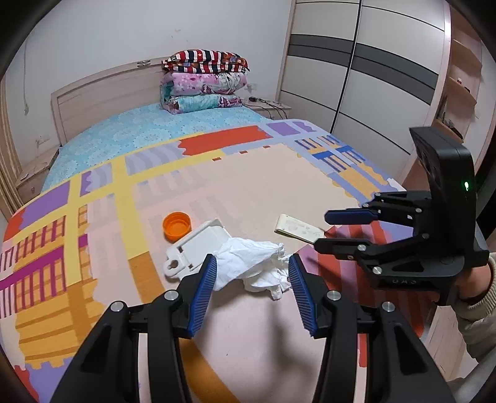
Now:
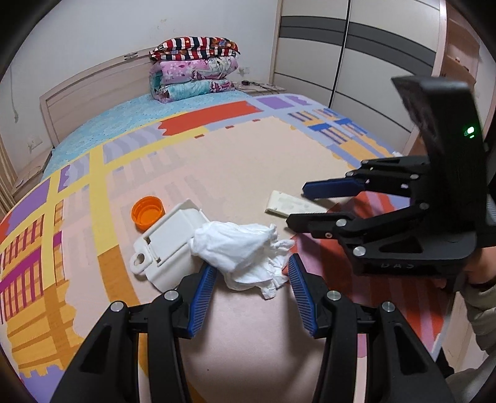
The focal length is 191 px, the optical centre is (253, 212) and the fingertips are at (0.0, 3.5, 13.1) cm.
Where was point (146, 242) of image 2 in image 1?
[179, 251]
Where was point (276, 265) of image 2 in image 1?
[283, 274]
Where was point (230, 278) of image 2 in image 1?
[247, 283]
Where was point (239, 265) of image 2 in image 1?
[251, 269]
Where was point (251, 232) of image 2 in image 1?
[264, 247]
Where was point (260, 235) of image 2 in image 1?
[270, 249]
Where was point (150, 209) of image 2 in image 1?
[178, 223]
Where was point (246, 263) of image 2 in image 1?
[258, 269]
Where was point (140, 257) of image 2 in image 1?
[174, 263]
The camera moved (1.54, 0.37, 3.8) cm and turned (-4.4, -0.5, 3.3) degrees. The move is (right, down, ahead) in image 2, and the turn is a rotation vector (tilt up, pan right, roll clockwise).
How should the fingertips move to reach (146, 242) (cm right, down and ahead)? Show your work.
Match in image 1: (179, 251)
Lens distortion: too large to triangulate
Depth by eye ~ 12.0 cm
Right of the camera ~ -7.6 cm
Down from the camera ~ 2.2 cm
From the fingertips = (right, down, depth) - fingertips = (-7.6, 2.2, 12.0) - (0.0, 3.5, 13.1) = (-7.6, -1.3, -1.1) cm
Would the fingertips close on that exact spot? no
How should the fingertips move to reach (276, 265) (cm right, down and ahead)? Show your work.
Match in image 1: (283, 274)
Lens distortion: too large to triangulate
Depth by eye ~ 12.9 cm
Right of the camera = (x - centre x) * depth / focal length = (276 - 253) * 12.9 / 191 = 1.6 cm
Down from the camera = (y - centre y) * depth / focal length = (265 - 212) * 12.9 / 191 = 3.6 cm
From the fingertips = (right, down, depth) - fingertips = (1.6, 3.6, 12.9) - (0.0, 3.5, 13.1) = (1.6, 0.1, -0.2) cm
Would the fingertips close on that exact spot? yes
